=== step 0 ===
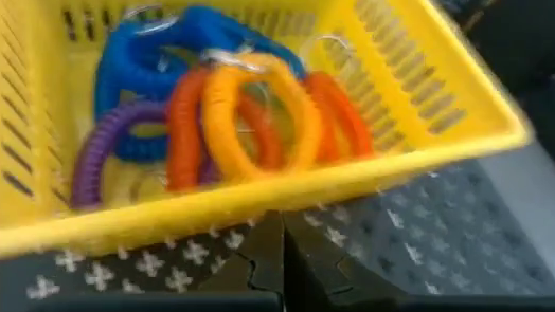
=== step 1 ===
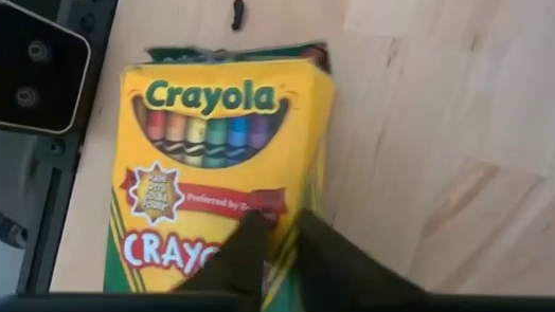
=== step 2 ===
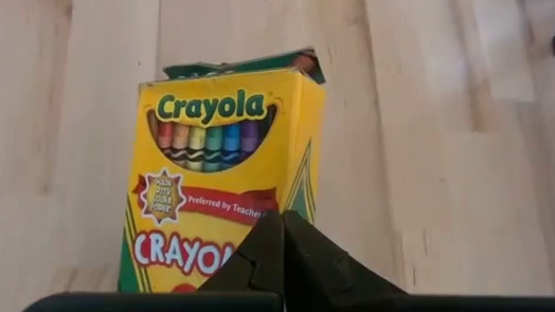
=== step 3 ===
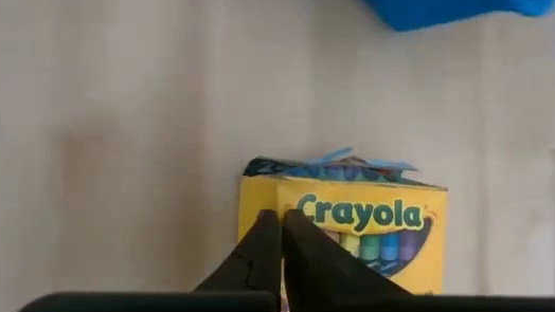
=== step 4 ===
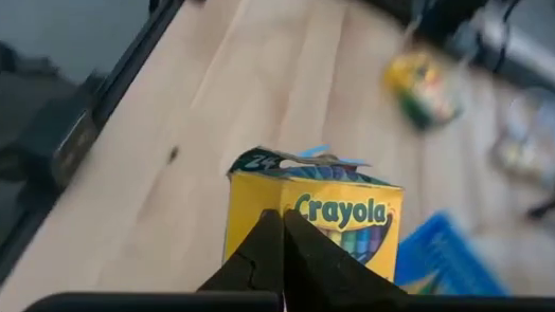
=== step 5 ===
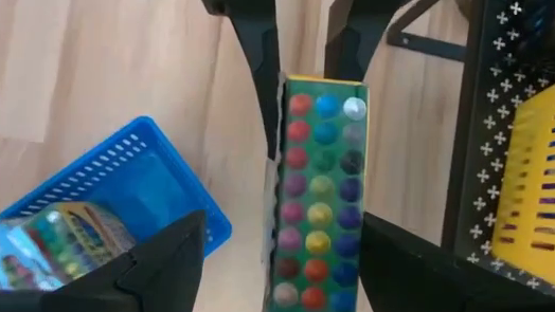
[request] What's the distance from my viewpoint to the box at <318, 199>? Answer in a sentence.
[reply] In camera coordinates, the box at <318, 199> has a depth of 9.6 cm.
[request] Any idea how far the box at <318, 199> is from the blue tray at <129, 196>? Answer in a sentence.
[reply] The distance separating the box at <318, 199> and the blue tray at <129, 196> is roughly 24.6 cm.
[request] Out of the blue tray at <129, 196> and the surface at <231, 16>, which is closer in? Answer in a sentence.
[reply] The nearer to the camera, of the blue tray at <129, 196> and the surface at <231, 16>, is the surface at <231, 16>.
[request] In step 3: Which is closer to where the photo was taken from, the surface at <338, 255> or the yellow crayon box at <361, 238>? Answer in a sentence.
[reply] Between the surface at <338, 255> and the yellow crayon box at <361, 238>, the one that comes first in depth is the surface at <338, 255>.
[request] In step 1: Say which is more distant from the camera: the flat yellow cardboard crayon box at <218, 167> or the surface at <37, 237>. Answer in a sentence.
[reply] Of the flat yellow cardboard crayon box at <218, 167> and the surface at <37, 237>, the more remote from the camera is the surface at <37, 237>.
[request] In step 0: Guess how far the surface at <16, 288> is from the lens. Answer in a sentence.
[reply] The surface at <16, 288> lies at roughly 9.6 cm from the camera.
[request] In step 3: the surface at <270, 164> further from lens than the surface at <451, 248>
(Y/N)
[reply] N
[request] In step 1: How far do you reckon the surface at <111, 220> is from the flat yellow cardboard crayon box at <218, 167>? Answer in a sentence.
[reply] As the crow flies, the surface at <111, 220> to the flat yellow cardboard crayon box at <218, 167> is 4.2 cm.
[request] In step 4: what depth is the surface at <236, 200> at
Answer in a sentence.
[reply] Seen from the camera, the surface at <236, 200> lies at a depth of 12.5 cm.
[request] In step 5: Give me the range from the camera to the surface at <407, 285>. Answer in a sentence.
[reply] Along the camera's viewing axis, the surface at <407, 285> is 7.6 cm out.
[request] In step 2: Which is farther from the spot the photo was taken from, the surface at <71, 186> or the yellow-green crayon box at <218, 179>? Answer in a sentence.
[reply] Of the surface at <71, 186> and the yellow-green crayon box at <218, 179>, the more remote from the camera is the surface at <71, 186>.
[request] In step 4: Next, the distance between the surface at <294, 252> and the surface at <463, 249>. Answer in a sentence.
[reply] A string stretched from the surface at <294, 252> to the surface at <463, 249> would measure 28.7 cm.
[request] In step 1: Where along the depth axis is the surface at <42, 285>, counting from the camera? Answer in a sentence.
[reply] Seen from the camera, the surface at <42, 285> lies at a depth of 14.6 cm.
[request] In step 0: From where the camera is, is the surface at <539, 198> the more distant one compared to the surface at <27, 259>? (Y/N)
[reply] Y
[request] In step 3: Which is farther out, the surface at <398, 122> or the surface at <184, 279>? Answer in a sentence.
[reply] Comparing the surface at <398, 122> with the surface at <184, 279>, the object at greater depth is the surface at <398, 122>.
